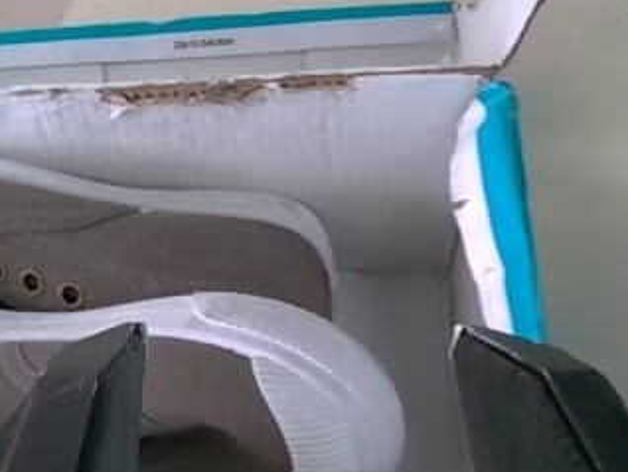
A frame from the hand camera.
Checking: how far is point [439, 99] from my camera right now? Use centimetres. Digits only. 21.4
Point [546, 399] — depth? Use centimetres. Digits only. 7.8
Which object has the greater depth, point [591, 457] or point [261, 56]? point [261, 56]
Depth reading at point [362, 267]? Use centimetres. Digits only. 26.6
how far between point [546, 399] and point [591, 457]
Use centimetres. Digits only. 0.9
